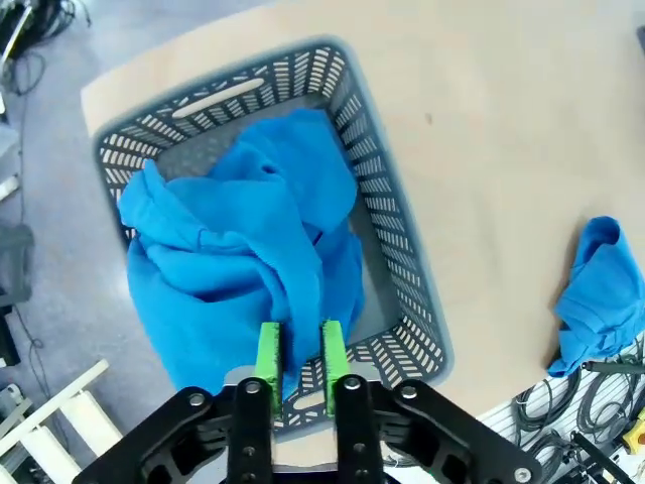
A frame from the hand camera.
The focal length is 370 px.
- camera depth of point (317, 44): 25 centimetres
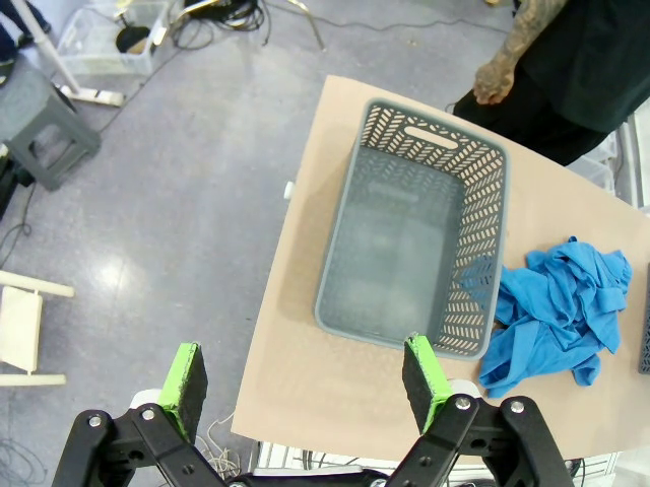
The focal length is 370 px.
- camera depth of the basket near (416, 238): 56 centimetres
